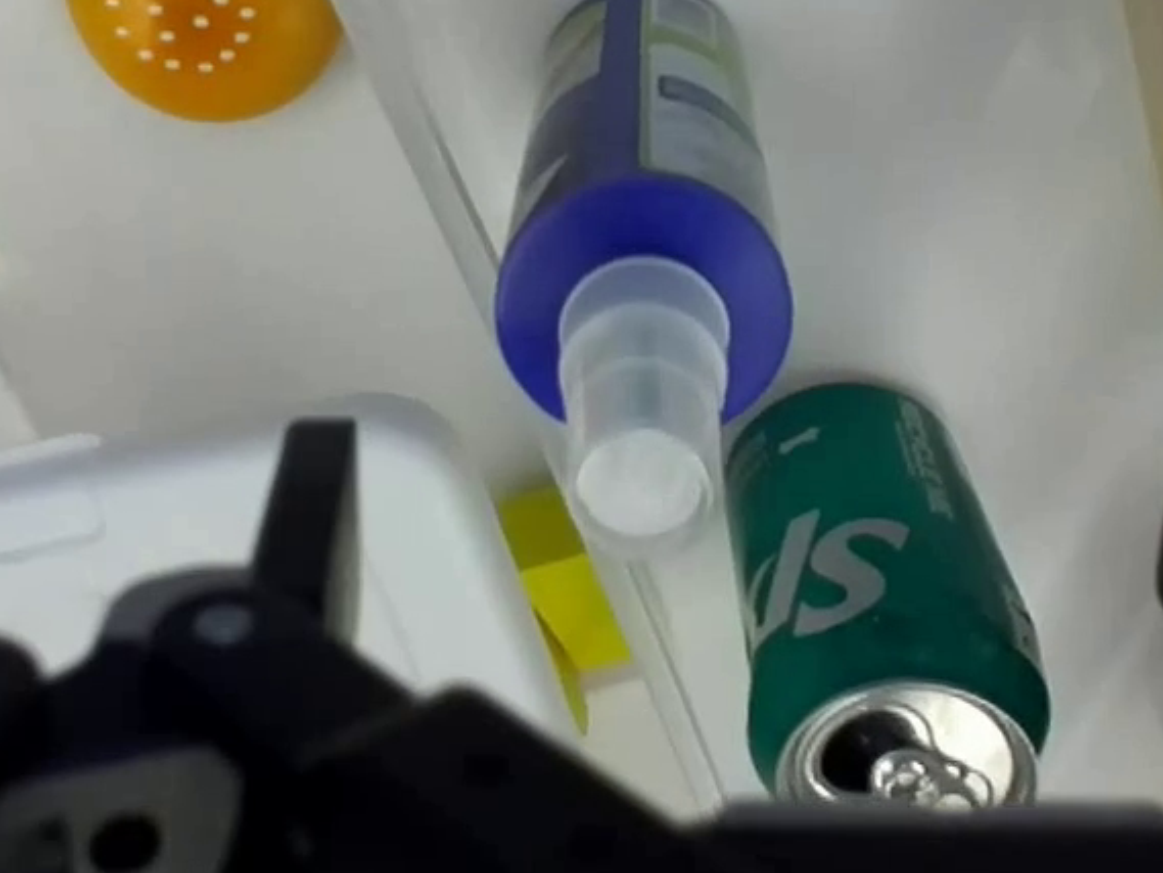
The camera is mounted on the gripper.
> Determine the physical width of the translucent cap at [642, 324].
(A) 12.9 cm (B) 4.0 cm (C) 2.2 cm (D) 7.2 cm
C
> Where along the depth axis is the translucent cap at [642, 324], counting from the camera?
(A) 23.0 cm (B) 9.9 cm (C) 15.1 cm (D) 35.1 cm
A
> What is the Euclidean distance between the green can at [898, 685] and the translucent cap at [642, 324]?
(A) 12.3 cm (B) 8.4 cm
A
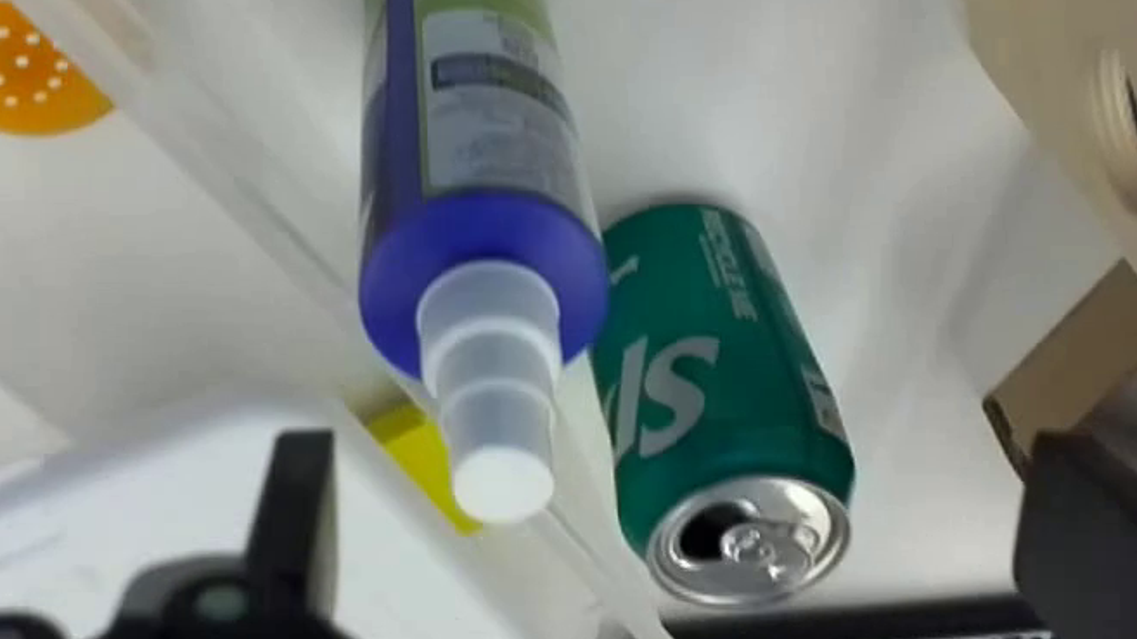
> Determine the physical width of the green can at [731, 444].
(A) 3.1 cm (B) 5.9 cm
B
> Where along the depth axis is the blue bottle at [485, 288], counting from the camera?
(A) 109.5 cm (B) 237.0 cm (C) 23.4 cm (D) 50.6 cm
C
> What is the Euclidean distance between the green can at [731, 444] and the blue bottle at [485, 288]?
(A) 21.2 cm (B) 11.6 cm
B
